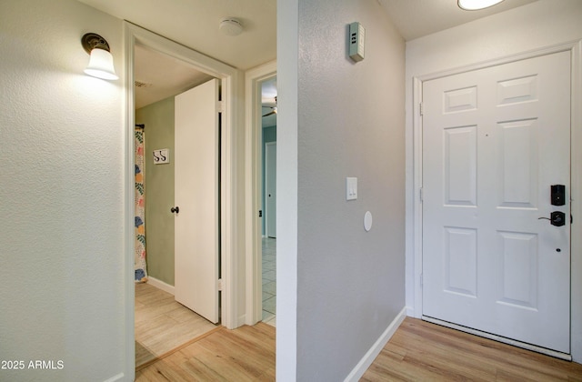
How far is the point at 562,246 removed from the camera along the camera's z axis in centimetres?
177

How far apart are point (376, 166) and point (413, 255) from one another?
102 centimetres

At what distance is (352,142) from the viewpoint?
151 centimetres

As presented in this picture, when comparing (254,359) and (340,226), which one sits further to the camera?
(254,359)

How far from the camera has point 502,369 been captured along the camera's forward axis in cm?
167

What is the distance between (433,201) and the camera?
2230 mm

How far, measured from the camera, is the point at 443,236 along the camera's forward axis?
7.18ft

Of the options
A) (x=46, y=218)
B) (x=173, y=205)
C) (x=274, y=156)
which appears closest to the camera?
(x=46, y=218)

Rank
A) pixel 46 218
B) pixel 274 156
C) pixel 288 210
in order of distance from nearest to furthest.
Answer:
pixel 288 210 → pixel 46 218 → pixel 274 156

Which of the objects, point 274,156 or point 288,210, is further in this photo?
point 274,156

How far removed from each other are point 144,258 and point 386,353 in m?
3.01

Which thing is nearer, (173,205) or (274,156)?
(173,205)

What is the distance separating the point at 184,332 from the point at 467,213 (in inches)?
97.8

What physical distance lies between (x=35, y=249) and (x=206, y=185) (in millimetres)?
1235

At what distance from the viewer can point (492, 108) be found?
197cm

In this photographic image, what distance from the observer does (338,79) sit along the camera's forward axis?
54.4 inches

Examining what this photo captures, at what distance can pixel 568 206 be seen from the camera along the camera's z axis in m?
1.75

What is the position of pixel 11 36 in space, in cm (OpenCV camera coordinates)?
(-132, -73, 126)

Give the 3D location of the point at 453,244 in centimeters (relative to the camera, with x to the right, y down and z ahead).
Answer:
(130, 43, 215)

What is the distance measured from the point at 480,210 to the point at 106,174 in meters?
2.58

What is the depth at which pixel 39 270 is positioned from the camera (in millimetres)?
1352

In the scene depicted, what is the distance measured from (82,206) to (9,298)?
51cm

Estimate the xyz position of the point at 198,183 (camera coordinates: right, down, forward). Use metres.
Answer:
(-0.86, -0.07, 2.49)
